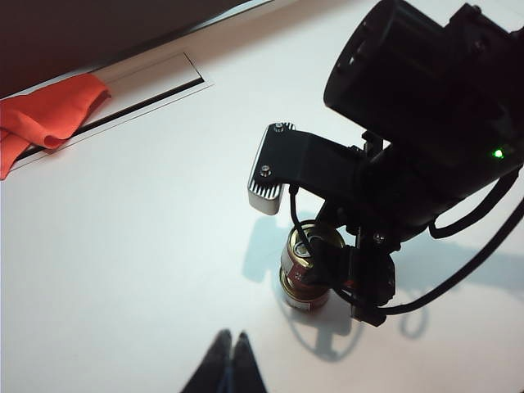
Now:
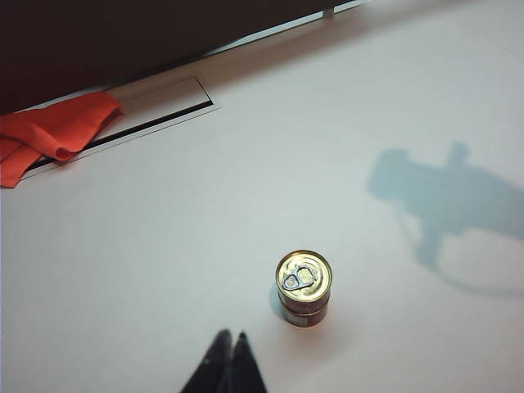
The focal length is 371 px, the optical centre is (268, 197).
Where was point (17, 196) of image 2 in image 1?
[8, 187]
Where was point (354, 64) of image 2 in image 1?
[351, 31]
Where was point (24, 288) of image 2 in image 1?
[20, 283]
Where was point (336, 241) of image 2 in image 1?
hidden
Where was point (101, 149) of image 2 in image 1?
[90, 135]
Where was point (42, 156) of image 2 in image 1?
[31, 145]
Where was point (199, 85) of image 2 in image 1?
[188, 62]
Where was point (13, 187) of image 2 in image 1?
[3, 179]
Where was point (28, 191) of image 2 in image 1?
[18, 182]
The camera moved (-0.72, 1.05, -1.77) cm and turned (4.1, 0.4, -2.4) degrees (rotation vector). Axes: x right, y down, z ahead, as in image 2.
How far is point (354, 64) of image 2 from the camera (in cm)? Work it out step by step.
In image 1: (351, 31)
Lens distortion: small
Without the rotation = (351, 31) rotated by (-4.1, -0.4, 2.4) degrees = (352, 66)
Shift in x = 352 − 354 = -2 px, too small to triangulate
Estimated depth ≈ 68.7 cm
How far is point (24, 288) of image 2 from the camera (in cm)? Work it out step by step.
In image 1: (20, 283)
Lens distortion: small
Without the rotation = (20, 283) rotated by (-4.1, -0.4, 2.4) degrees = (8, 301)
Shift in x = 8 − 24 = -16 px
Pixels from centre = 8 − 268 = -260 px
Depth = (focal length × move right − pixels from centre × move ahead) / shift = (371 × (-0.72) − (-260) × (-1.77)) / (-16) = (-267.12 − 460.2) / (-16) = -727.32 / (-16) = 45.5 cm
